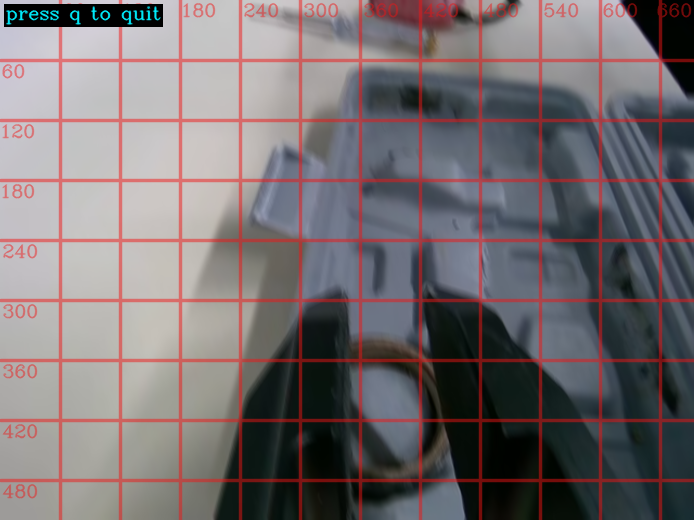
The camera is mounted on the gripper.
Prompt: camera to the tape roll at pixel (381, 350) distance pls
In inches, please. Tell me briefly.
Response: Somewhere near 4.9 in.

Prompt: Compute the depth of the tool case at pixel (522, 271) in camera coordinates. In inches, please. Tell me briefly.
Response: The tool case at pixel (522, 271) sits about 6.1 in away.

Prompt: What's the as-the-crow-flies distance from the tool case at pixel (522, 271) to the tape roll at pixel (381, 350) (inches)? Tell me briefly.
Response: About 2.6 in.

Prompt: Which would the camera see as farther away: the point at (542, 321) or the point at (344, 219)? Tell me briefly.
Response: The point at (344, 219) lies farther out.

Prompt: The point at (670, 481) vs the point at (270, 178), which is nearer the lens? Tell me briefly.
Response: I'd say the point at (670, 481).

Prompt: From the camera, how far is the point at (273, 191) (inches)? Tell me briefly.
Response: Roughly 6.0 in.

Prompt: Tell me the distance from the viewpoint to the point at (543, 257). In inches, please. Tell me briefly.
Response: Depth: 6.3 in.

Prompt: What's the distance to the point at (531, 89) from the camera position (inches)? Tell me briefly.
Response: That's 8.3 in.

